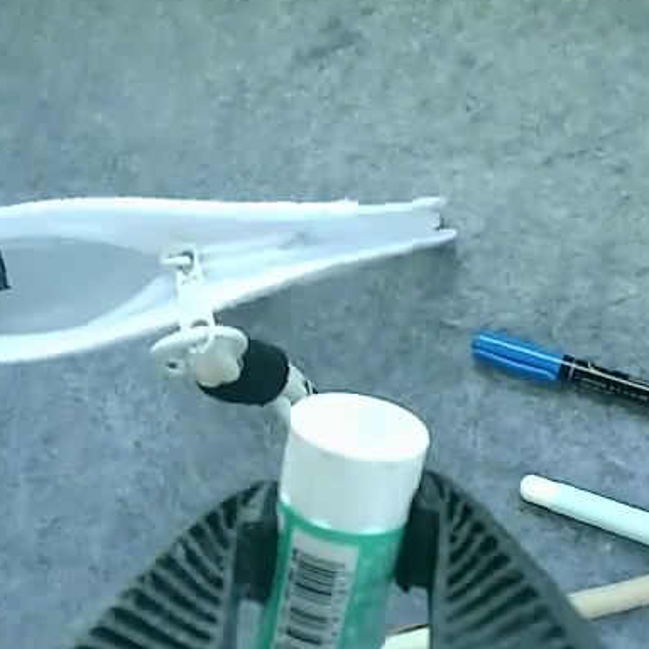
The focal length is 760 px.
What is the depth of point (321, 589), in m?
0.119
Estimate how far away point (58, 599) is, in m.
0.376
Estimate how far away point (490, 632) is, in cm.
9.2
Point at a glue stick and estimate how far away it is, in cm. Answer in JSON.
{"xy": [350, 438], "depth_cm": 11.9}
